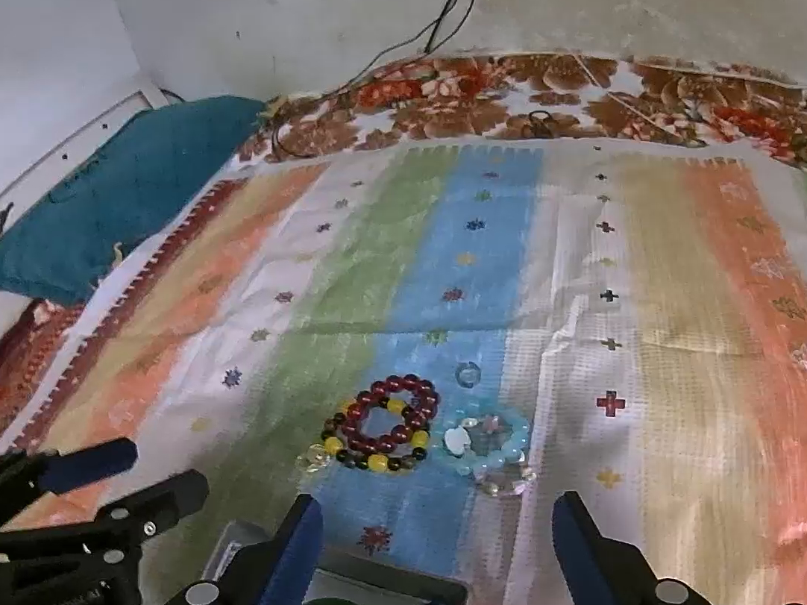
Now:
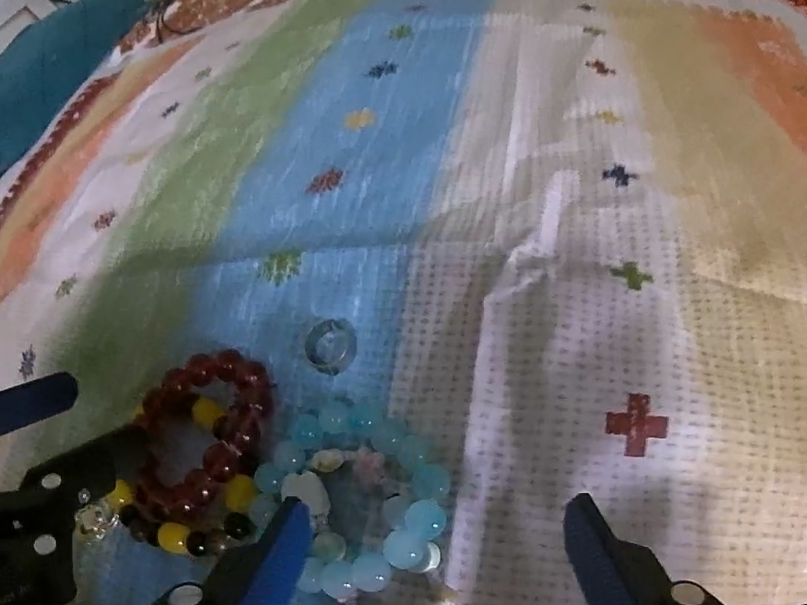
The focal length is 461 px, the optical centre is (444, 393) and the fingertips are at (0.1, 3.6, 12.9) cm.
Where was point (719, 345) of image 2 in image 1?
[653, 372]
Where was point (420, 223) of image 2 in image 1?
[509, 320]
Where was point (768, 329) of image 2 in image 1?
[679, 363]
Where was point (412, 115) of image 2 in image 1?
[498, 259]
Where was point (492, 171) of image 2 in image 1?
[544, 295]
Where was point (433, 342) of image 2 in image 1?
[519, 374]
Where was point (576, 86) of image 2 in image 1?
[590, 242]
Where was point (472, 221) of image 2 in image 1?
[535, 320]
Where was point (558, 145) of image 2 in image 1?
[578, 280]
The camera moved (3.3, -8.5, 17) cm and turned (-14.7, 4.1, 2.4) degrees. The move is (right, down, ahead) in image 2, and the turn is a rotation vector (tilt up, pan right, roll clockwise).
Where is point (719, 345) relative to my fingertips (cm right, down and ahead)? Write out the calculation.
In image 1: (653, 372)
Lens distortion: significant, but it mostly cancels in the depth
Corrected for the turn = (653, 372) rotated by (14.7, -4.1, -2.4) degrees = (620, 243)
Disparity in y = 243 − 345 = -102 px
Pixels from centre = 243 − 393 = -150 px
Depth = (focal length × move down − pixels from centre × move ahead) / disparity = (461 × (-8.5) − (-150) × 17) / (-102) = (-3918.5 − (-2550)) / (-102) = -1368.5 / (-102) = 13.4 cm
Right of the camera ≈ 9.2 cm
Down from the camera ≈ -1.6 cm
From the fingertips = (right, down, depth) − fingertips = (9.2, -1.6, 13.4) − (0.1, 3.6, 12.9) = (9.1, -5.2, 0.5) cm
Between the fingers? no
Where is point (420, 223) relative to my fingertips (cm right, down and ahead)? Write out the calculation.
In image 1: (509, 320)
Lens distortion: too large to triangulate
Depth ≈ 18.2 cm
Right of the camera ≈ -1.0 cm
Down from the camera ≈ -7.1 cm
From the fingertips = (right, down, depth) − fingertips = (-1.0, -7.1, 18.2) − (0.1, 3.6, 12.9) = (-1.1, -10.7, 5.3) cm
Between the fingers? no
